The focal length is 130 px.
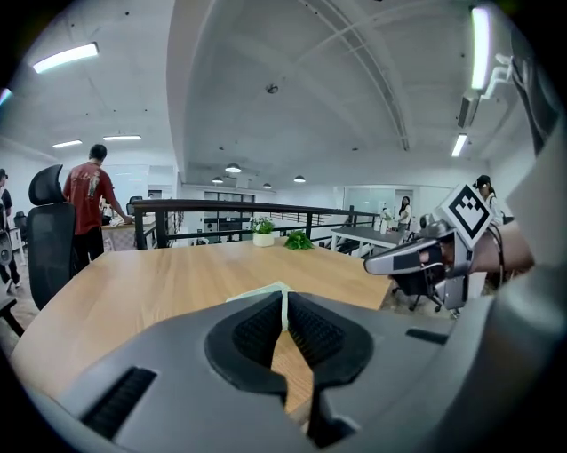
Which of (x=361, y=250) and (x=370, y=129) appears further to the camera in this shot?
(x=370, y=129)

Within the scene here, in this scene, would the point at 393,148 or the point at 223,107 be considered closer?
the point at 223,107

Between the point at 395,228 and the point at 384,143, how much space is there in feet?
10.351

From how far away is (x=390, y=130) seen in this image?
9.403 feet

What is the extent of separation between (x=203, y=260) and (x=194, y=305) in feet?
0.927

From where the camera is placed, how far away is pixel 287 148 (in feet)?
15.166

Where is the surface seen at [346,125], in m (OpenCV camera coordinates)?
(1.839, -2.964, 3.181)

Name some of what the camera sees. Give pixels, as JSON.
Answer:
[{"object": "pack", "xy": [267, 291]}]

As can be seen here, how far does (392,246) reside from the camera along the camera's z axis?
1.130 meters

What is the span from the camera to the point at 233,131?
3.466 m

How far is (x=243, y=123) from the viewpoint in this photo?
3.179m

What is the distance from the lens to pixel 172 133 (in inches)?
61.81

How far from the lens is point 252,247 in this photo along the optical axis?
761 millimetres

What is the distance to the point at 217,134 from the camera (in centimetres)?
346.2

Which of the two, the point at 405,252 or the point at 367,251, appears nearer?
the point at 405,252

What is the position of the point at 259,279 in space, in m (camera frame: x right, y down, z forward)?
(-0.078, 0.176, 0.424)

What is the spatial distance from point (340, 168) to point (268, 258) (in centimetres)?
564.0

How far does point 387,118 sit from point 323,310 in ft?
15.465
